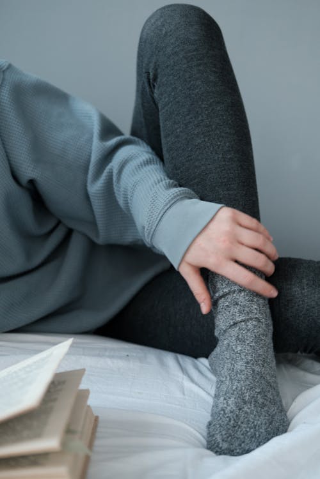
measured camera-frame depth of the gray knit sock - 91 centimeters.
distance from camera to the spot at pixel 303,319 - 103 centimeters.
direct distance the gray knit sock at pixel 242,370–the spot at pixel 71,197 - 41 centimeters.
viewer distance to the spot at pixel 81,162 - 116 centimeters.
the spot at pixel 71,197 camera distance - 116 centimeters.
